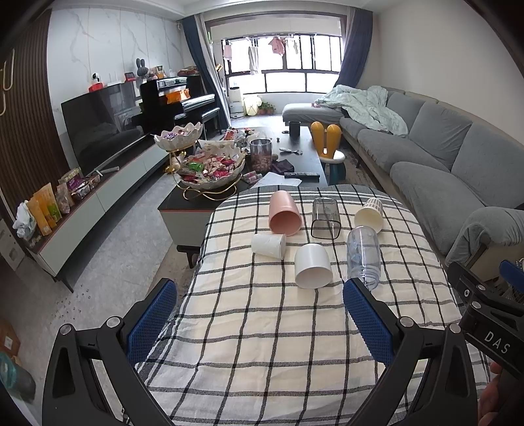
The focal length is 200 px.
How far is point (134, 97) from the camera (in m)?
1.651
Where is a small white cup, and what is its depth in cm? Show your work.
Location: (313, 272)
Edge pixels: (294, 266), (330, 265)
Span in pixels = sqrt((330 - 294)**2 + (266 - 265)**2) = 36 px
Physical span ~ 6.2 cm
Distance from the camera = focal length * physical span / span in pixels = 200 * 6.2 / 36 = 34.4 cm
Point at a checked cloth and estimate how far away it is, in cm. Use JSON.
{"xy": [253, 348], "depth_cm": 27.5}
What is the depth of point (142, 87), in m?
1.681
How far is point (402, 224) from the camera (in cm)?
45.5
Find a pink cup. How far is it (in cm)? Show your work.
Location: (284, 216)
Edge pixels: (268, 212), (299, 213)
Span in pixels = sqrt((299 - 268)**2 + (213 - 212)**2) = 31 px
Physical span ~ 6.9 cm
Distance from the camera = focal length * physical span / span in pixels = 200 * 6.9 / 31 = 44.5 cm
